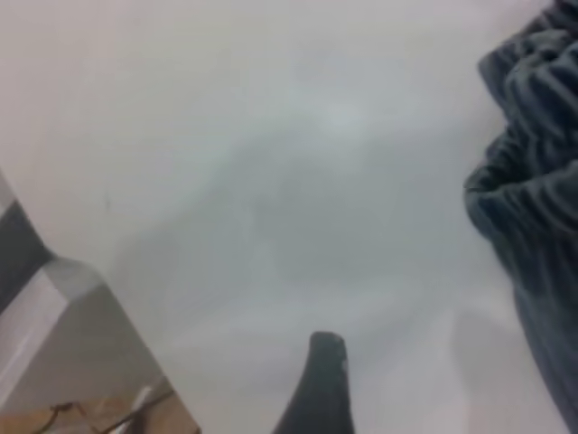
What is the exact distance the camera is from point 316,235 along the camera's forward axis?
0.859 ft

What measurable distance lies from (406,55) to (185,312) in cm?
17.3

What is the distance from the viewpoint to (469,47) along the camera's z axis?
9.22 inches

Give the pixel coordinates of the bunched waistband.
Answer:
[533,181]

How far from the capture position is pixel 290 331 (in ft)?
0.865

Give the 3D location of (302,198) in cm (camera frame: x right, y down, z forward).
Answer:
(0.9, -1.2, 26.8)

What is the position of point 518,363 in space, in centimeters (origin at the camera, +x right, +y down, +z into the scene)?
(8.8, 5.3, 21.0)

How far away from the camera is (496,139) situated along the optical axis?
221 millimetres

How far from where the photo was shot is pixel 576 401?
19.0 centimetres

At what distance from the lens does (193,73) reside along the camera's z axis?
318 mm

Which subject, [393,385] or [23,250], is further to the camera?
[23,250]

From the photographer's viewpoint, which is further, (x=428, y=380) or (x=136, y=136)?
(x=136, y=136)

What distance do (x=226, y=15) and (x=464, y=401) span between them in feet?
0.762

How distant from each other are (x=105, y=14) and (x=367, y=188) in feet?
0.761

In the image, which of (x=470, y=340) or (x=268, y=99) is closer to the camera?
(x=470, y=340)

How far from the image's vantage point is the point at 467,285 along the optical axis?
22.3 cm

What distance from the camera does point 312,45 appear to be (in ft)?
0.908

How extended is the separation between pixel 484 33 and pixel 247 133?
0.124 meters
